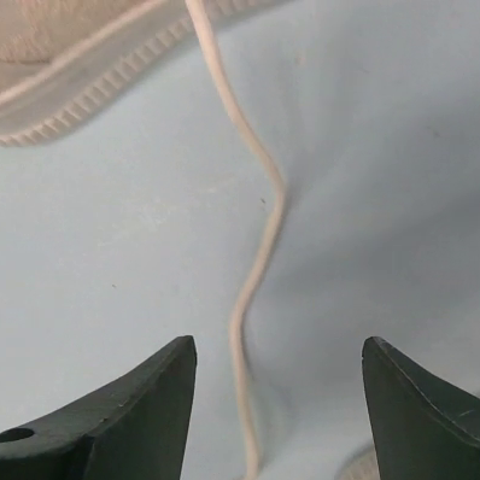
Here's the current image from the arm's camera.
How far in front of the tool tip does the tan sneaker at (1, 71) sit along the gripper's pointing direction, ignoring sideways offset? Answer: 6.0 centimeters
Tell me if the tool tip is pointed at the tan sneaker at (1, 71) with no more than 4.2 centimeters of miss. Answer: no
